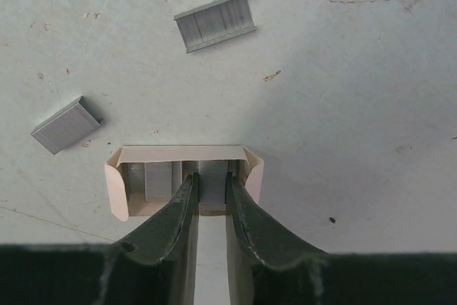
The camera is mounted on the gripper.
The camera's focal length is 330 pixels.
The staples at (215, 21) has a width of 13 mm.
Measured end to end, the staples at (215, 21) is approximately 26 mm.
Relative to the camera, the staples at (215, 21) sits at a depth of 118 mm.
The distance from the camera to the open box at (183, 153) is 143 mm.
